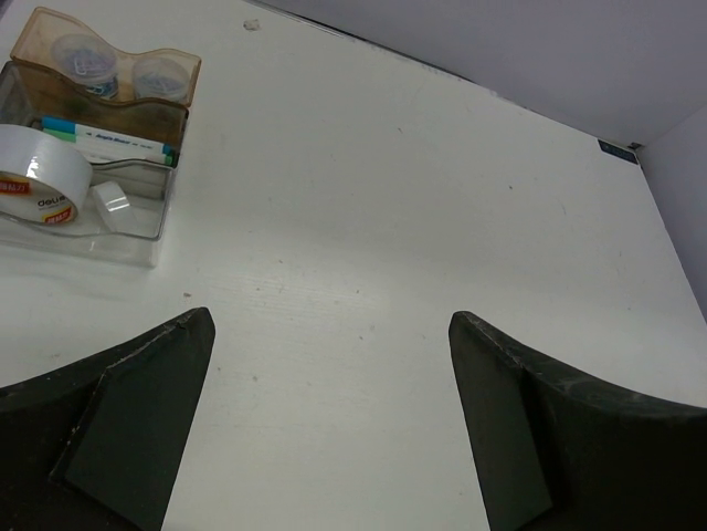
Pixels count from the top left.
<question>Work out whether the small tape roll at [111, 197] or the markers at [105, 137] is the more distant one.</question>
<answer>markers</answer>
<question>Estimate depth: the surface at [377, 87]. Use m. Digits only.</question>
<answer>0.682</answer>
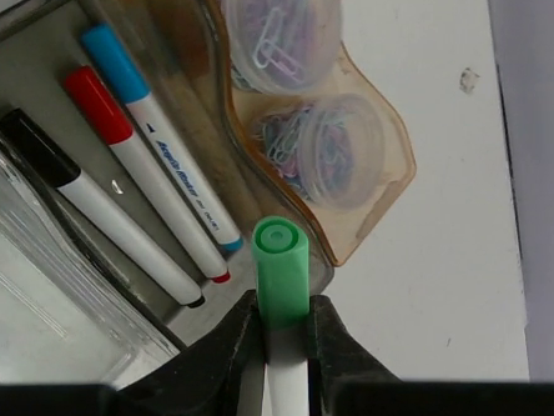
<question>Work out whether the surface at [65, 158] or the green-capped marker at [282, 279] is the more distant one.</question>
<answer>surface at [65, 158]</answer>
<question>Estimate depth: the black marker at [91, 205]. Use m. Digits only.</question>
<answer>0.207</answer>
